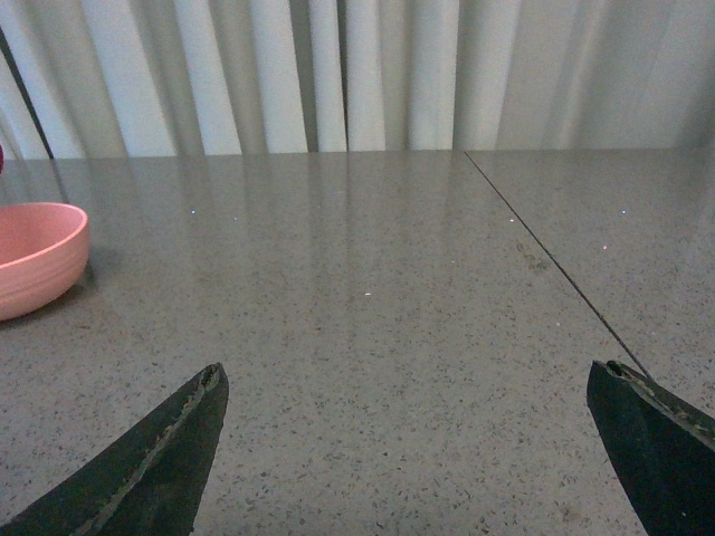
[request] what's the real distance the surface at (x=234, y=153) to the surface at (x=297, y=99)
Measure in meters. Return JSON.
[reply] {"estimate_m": 0.134}
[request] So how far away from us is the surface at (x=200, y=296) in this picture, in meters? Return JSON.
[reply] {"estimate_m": 0.349}
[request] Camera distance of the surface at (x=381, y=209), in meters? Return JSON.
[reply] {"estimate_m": 0.502}
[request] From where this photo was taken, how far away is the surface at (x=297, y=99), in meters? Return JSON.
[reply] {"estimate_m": 0.676}
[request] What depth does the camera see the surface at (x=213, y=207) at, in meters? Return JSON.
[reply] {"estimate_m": 0.517}
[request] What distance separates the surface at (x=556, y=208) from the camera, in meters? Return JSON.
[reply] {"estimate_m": 0.499}
